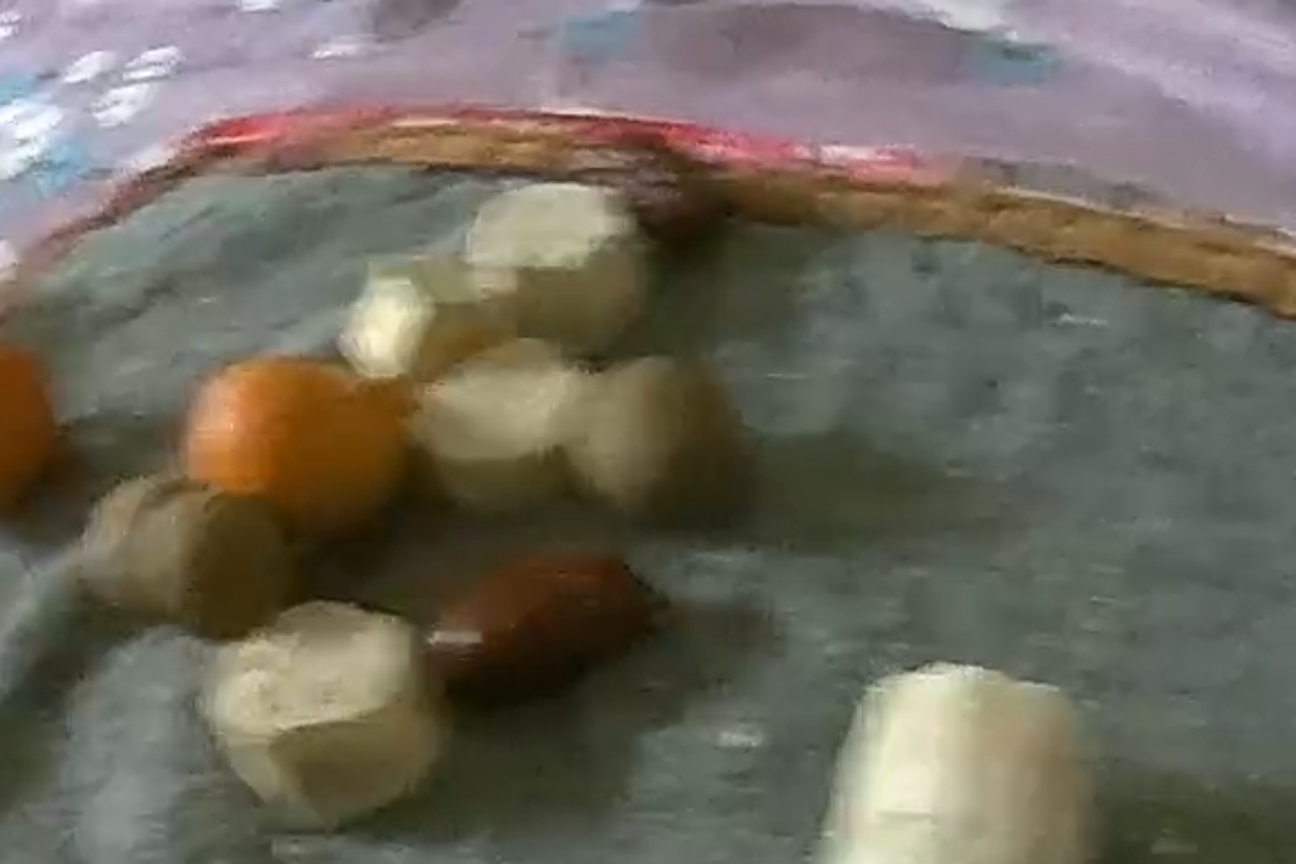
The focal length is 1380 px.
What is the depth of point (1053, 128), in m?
0.260
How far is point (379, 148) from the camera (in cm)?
27.5
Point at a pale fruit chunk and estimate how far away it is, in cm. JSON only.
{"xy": [961, 795], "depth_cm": 14.5}
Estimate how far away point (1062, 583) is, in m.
0.190
